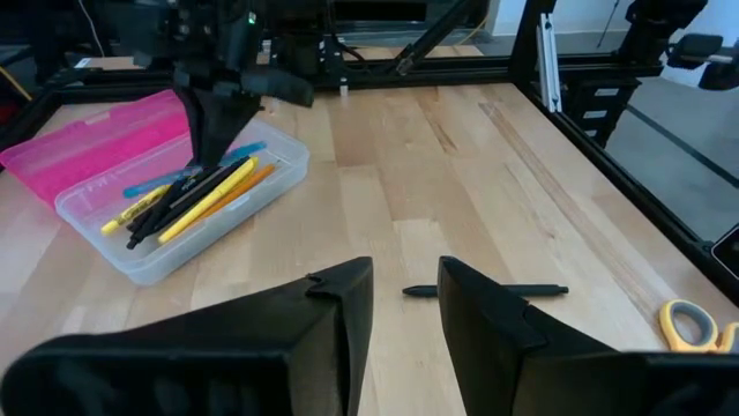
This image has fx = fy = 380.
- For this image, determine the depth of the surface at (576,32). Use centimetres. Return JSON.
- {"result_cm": 307.6}
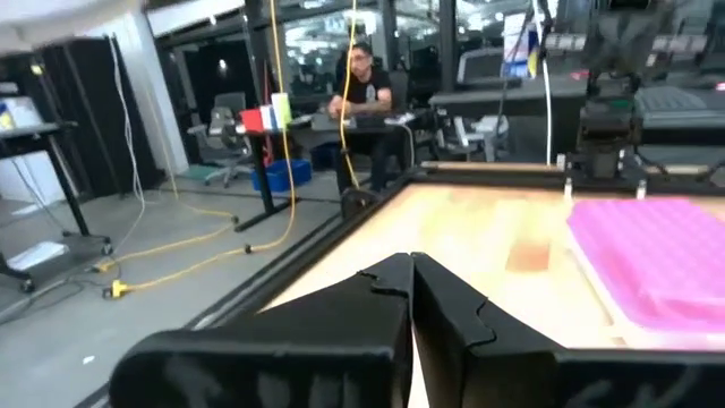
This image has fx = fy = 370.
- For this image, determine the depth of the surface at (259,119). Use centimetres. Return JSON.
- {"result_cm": 243.2}
